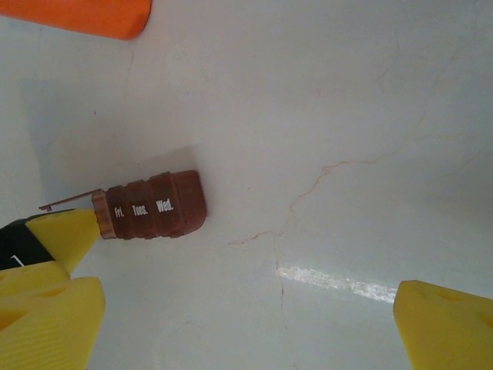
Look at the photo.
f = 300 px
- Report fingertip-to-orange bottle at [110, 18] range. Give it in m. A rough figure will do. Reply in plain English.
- Approximately 0.18 m.
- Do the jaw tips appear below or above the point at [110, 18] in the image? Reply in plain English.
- In the image, the jaw tips are below the point at [110, 18].
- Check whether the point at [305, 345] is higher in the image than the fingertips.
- No.
